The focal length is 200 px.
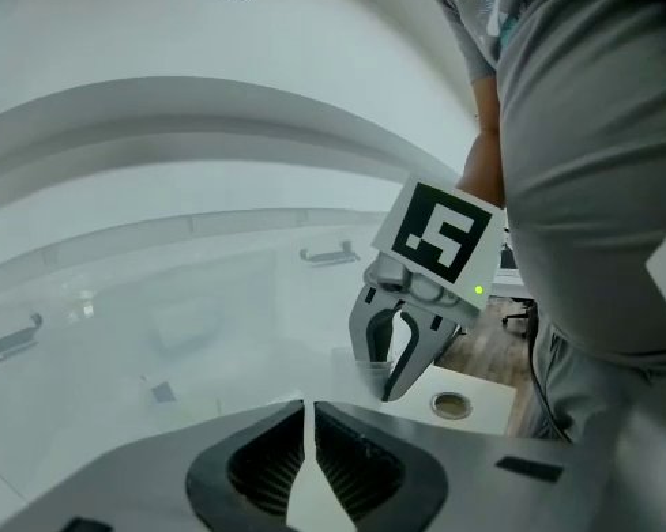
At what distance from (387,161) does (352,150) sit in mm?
266

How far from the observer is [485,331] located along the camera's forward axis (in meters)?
1.717

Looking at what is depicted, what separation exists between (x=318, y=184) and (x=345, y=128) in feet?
0.825

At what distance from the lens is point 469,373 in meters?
1.194

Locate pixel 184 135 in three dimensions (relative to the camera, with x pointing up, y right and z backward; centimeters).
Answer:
(37.1, -38.6, -44.0)

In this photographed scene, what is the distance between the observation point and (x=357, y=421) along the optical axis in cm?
7.5

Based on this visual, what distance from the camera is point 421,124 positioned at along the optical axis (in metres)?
1.018

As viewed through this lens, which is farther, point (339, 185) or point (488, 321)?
point (488, 321)

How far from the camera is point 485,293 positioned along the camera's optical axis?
122 mm

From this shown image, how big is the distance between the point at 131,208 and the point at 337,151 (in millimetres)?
725

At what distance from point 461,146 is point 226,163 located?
189.3cm

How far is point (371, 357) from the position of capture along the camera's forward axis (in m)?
0.196

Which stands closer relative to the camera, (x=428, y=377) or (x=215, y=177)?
(x=428, y=377)

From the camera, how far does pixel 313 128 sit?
69.7 centimetres

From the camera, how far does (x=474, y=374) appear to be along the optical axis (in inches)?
46.06

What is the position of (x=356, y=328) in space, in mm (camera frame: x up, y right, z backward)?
(-64, 24, -204)

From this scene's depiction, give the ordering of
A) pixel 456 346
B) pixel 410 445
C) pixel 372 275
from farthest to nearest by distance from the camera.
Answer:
1. pixel 456 346
2. pixel 372 275
3. pixel 410 445

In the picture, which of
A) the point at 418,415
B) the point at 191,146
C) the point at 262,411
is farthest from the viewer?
the point at 191,146

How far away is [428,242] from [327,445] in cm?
14.1

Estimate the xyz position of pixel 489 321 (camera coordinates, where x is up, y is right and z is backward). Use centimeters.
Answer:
(-53.8, 168.5, -188.9)

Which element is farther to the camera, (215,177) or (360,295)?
(215,177)

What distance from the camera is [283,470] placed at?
0.068 meters

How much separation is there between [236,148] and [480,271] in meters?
0.658
